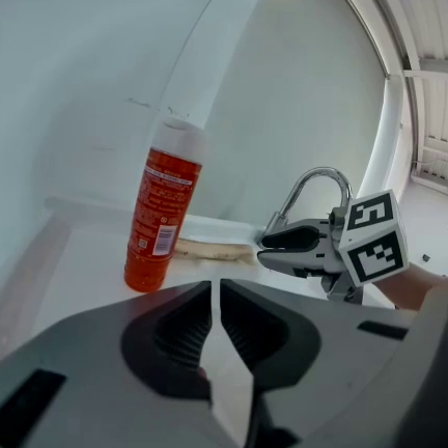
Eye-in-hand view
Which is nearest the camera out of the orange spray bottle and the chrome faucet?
The orange spray bottle
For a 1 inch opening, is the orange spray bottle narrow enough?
No
